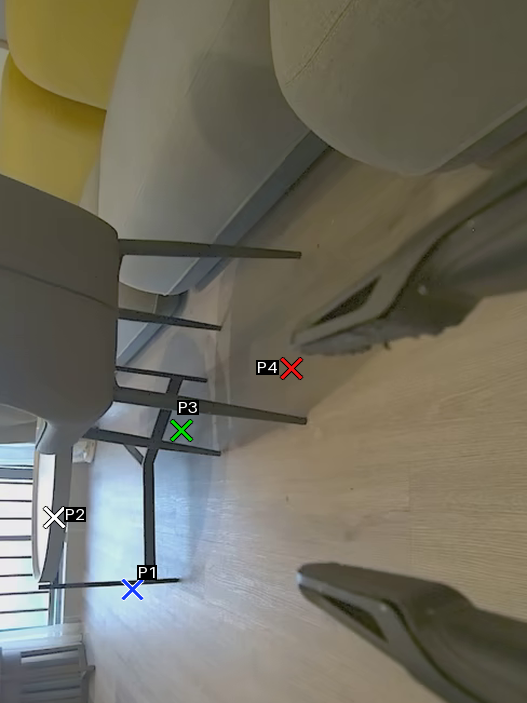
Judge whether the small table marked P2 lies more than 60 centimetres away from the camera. yes
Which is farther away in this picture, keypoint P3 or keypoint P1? keypoint P1
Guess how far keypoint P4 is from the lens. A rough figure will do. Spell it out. one hundred nineteen centimetres
